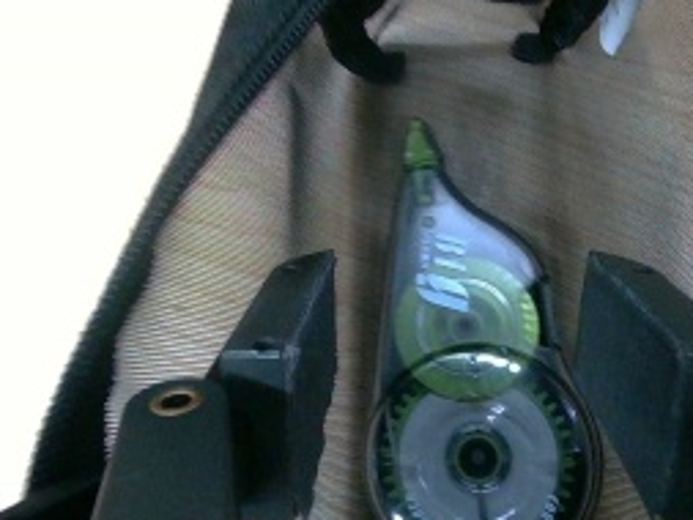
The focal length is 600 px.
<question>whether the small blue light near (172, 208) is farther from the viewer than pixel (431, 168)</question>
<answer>Small blue light not found</answer>
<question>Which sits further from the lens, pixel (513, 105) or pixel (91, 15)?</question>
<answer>Pixel (91, 15)</answer>
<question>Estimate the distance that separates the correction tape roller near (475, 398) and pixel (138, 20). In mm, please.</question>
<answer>144 millimetres</answer>
